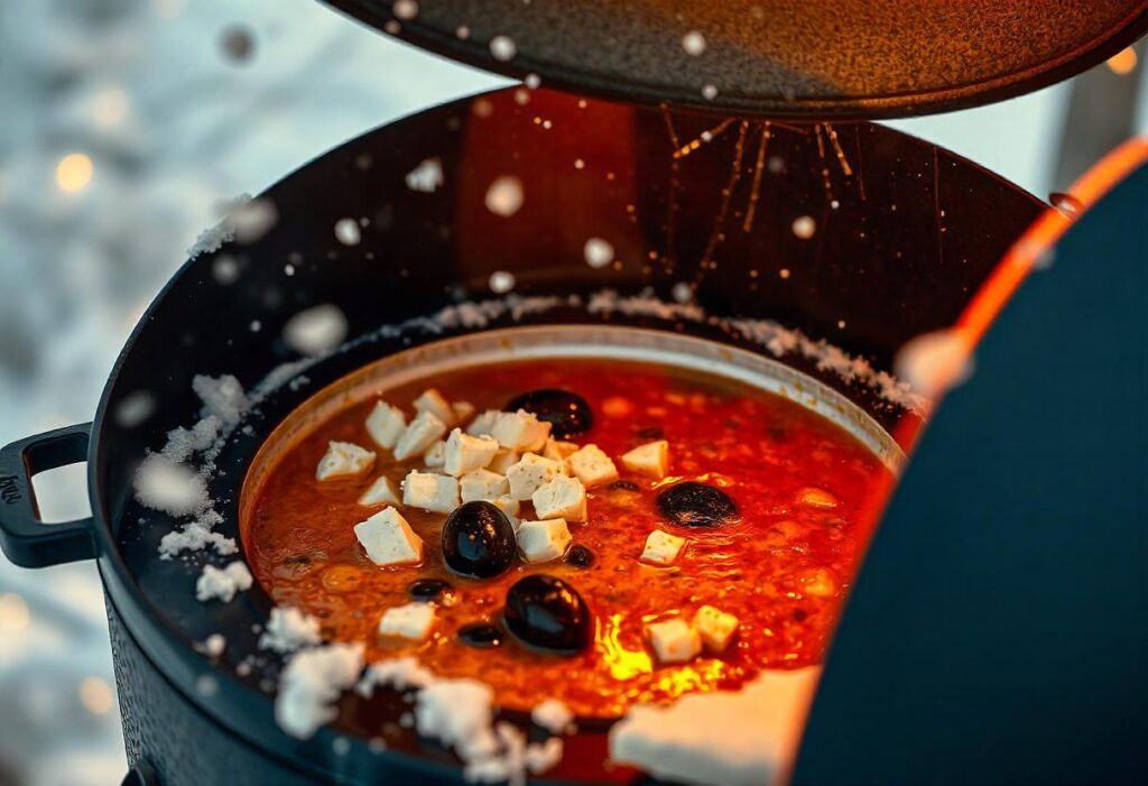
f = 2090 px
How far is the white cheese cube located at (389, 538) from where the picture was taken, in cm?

51.9

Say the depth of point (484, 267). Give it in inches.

25.1

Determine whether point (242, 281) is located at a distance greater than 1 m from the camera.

No

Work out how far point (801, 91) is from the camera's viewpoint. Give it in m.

0.464

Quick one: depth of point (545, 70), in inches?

17.8

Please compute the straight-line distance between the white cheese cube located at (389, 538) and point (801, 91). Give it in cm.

15.1

